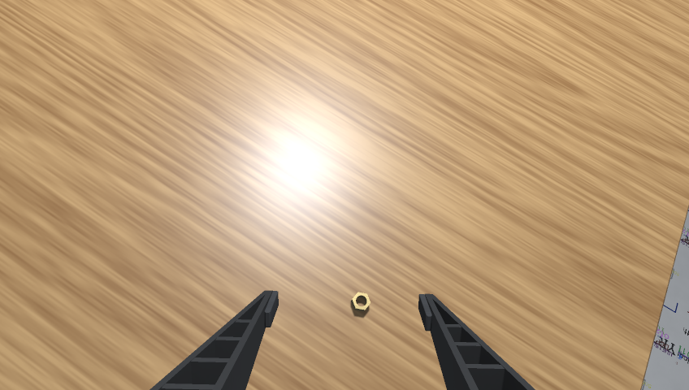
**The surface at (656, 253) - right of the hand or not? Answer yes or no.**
yes

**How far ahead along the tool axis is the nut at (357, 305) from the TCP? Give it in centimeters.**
8.7 cm

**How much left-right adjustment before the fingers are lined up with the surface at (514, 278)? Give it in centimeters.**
right 10.5 cm

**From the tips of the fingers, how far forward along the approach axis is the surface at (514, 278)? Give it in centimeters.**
11.9 cm

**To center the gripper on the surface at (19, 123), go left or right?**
left

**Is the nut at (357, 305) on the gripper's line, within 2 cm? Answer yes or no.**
no

